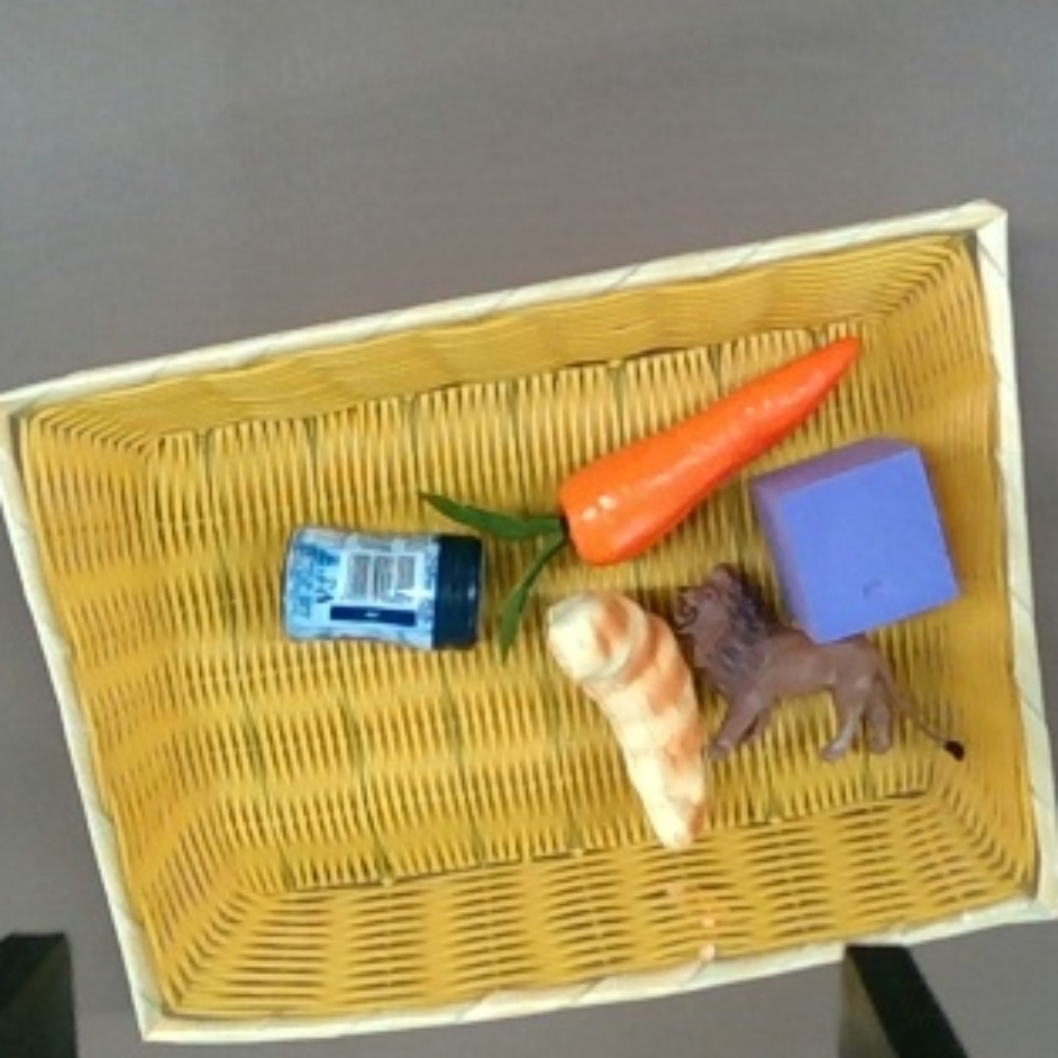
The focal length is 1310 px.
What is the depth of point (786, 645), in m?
0.546
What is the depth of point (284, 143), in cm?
53.8
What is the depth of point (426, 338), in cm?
49.2
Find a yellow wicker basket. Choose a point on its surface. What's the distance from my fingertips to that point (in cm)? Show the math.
Where the fingertips would meet: pixel (471, 972), depth ≈ 16.4 cm
Yellow wicker basket: pixel (146, 796), depth ≈ 55.0 cm
Ahead = object depth − fingertip depth = 55.0 − 16.4 = 38.6 cm
Right of the fingertips ≈ -16.3 cm
Down from the fingertips ≈ 6.7 cm
Straight-line distance = √(ahead² + right² + down²) = √(38.6² + (-16.3)² + 6.7²) = 42.4 cm
